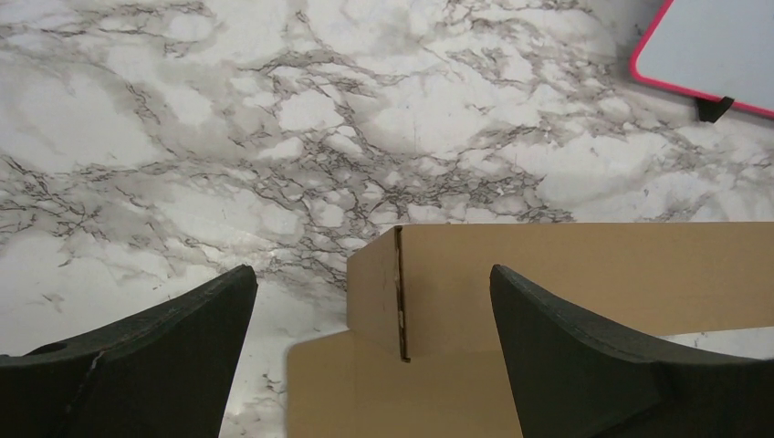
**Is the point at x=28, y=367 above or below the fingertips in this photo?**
Below

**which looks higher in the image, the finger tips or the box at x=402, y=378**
The finger tips

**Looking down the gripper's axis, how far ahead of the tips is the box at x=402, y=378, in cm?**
Roughly 3.9 cm

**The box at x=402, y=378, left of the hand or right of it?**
Right

